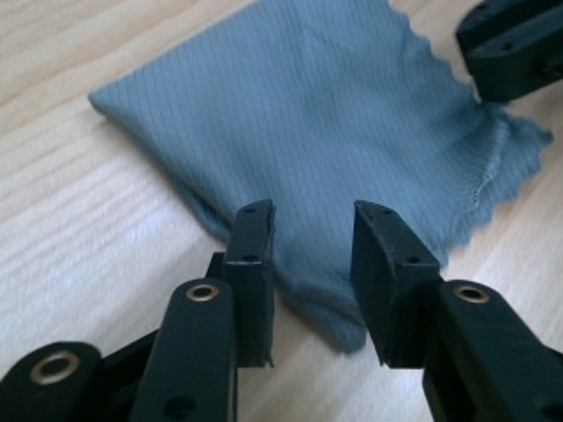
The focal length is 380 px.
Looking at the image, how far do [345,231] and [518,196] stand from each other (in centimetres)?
8.1

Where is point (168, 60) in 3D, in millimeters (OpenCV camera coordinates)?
(-42, -55, 140)

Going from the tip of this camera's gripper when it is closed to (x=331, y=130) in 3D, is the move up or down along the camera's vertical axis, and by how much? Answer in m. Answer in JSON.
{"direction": "up", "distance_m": 0.039}

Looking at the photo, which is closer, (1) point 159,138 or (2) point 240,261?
(2) point 240,261

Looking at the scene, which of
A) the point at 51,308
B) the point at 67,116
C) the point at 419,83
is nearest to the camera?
the point at 51,308

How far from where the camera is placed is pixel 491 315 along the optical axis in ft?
0.203

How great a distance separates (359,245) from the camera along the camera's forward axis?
3.62 inches

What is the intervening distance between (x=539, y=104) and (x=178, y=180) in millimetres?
163

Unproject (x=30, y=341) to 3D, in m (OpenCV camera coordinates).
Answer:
(-0.070, 0.037, 0.105)

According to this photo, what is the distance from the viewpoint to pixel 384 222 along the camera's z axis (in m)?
0.087

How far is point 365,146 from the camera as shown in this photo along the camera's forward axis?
0.149 meters

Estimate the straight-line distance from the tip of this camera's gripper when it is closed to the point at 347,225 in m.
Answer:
0.015

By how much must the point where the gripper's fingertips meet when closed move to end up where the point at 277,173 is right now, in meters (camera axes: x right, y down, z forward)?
(-0.010, -0.021, 0.023)

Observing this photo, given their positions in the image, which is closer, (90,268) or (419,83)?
(90,268)

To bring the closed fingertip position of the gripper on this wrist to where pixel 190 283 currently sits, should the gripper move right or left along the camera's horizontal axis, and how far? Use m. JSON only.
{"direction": "left", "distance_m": 0.025}

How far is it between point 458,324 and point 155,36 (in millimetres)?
153

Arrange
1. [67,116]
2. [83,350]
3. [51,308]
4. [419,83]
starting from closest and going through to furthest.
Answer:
[83,350] < [51,308] < [67,116] < [419,83]

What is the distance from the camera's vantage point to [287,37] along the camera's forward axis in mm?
155

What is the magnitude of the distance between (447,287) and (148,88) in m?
0.115

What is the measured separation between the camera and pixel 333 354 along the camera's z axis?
11.7 centimetres

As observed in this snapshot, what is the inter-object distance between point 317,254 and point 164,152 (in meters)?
0.061

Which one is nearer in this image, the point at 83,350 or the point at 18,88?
the point at 83,350

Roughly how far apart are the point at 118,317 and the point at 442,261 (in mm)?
107

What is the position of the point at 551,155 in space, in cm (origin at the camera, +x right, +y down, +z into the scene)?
(11.5, -2.4, 16.3)

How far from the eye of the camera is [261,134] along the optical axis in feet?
0.462

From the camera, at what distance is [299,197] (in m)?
0.127

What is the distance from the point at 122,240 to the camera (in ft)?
0.396
